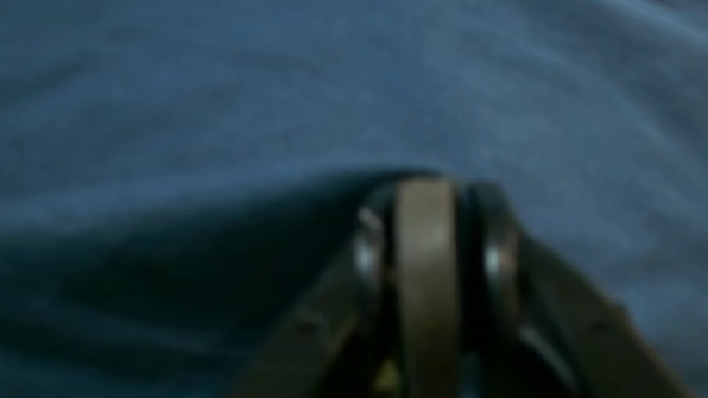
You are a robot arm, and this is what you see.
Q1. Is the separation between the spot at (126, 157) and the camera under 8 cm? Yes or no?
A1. no

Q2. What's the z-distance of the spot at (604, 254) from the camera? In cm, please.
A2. 18.5 cm

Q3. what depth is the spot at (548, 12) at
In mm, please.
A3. 210 mm

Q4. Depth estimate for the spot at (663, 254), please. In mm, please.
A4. 186 mm

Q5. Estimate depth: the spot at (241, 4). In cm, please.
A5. 20.6 cm

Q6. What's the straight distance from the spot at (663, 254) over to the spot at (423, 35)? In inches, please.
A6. 3.9 in

